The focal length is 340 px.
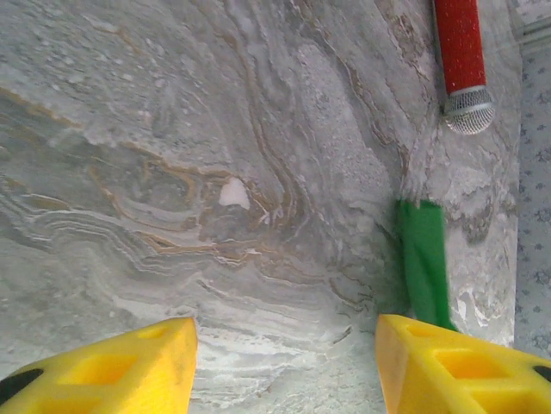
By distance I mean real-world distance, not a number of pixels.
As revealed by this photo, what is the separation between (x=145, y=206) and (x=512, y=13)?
699mm

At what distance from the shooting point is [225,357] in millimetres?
197

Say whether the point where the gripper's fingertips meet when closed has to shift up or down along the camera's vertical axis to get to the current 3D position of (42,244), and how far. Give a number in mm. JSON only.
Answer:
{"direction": "up", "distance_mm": 20}

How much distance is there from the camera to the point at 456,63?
0.354 meters

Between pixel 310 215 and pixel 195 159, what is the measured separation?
0.096 meters

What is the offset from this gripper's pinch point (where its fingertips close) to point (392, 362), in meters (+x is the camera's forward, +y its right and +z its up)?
(-0.013, 0.026, -0.002)

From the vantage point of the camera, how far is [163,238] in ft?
0.569

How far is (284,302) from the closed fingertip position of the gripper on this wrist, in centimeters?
13.8

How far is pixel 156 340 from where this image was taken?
0.247ft

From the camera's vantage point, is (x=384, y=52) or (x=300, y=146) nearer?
(x=300, y=146)

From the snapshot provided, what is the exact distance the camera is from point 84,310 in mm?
150

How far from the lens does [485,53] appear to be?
48.4cm

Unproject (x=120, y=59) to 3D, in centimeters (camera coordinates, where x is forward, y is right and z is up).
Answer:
(16.0, -7.6, 7.1)

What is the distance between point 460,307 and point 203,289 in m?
0.363

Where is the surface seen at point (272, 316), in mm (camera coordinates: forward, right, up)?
(220, -5, -71)

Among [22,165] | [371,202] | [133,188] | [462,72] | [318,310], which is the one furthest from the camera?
[462,72]

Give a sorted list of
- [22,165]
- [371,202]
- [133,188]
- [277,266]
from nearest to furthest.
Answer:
[22,165]
[133,188]
[277,266]
[371,202]

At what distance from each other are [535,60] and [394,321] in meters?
0.812

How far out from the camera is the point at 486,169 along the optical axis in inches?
18.95

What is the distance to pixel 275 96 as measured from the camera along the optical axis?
224mm

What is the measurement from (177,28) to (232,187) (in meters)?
0.091

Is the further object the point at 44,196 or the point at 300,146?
the point at 300,146

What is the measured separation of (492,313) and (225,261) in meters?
0.473

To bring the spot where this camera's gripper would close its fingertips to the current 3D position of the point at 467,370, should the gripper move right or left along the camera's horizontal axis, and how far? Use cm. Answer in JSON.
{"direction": "right", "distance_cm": 3.8}

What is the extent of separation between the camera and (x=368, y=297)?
29.1 cm

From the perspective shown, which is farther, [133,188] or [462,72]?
[462,72]

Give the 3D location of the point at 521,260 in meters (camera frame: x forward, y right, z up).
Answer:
(0.648, 0.469, -0.103)
